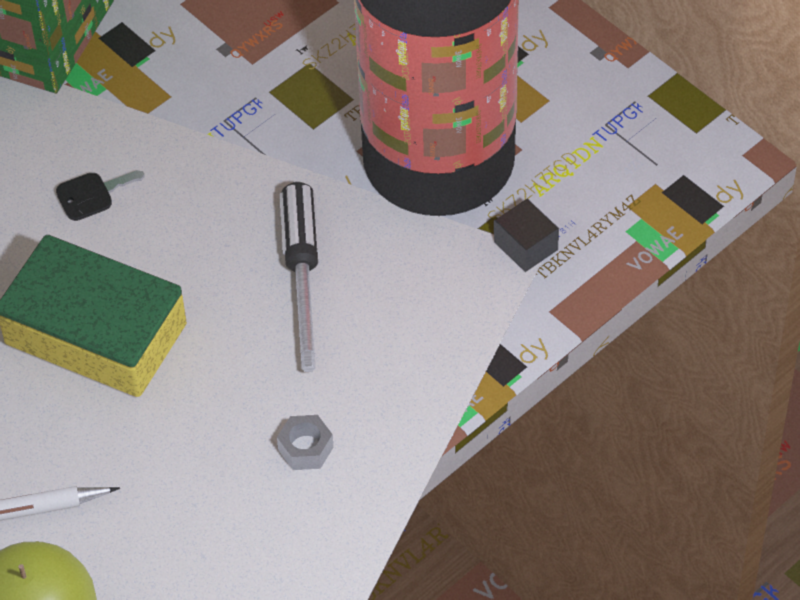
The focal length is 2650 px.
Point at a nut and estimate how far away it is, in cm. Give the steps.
Position in the image: (305, 429)
Edge pixels: (278, 444), (332, 440)
Apparent size = sqrt((332 - 278)**2 + (444 - 440)**2) = 54 px
Real size ~ 2.9 cm
Depth = focal length * real size / apparent size = 2650 * 2.9 / 54 = 142.3 cm
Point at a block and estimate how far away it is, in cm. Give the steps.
Position in the image: (526, 235)
Edge pixels: (504, 213), (547, 256)
Apparent size = sqrt((547 - 504)**2 + (256 - 213)**2) = 61 px
Real size ~ 3.4 cm
Depth = focal length * real size / apparent size = 2650 * 3.4 / 61 = 147.7 cm
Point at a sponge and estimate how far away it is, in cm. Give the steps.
Position in the image: (92, 315)
Edge pixels: (12, 282), (172, 346)
Apparent size = sqrt((172 - 12)**2 + (346 - 282)**2) = 172 px
Real size ~ 9.3 cm
Depth = focal length * real size / apparent size = 2650 * 9.3 / 172 = 143.3 cm
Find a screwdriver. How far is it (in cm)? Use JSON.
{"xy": [301, 256], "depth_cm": 146.5}
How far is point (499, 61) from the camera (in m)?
1.412
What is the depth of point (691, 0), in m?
1.500
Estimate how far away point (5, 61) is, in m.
1.551
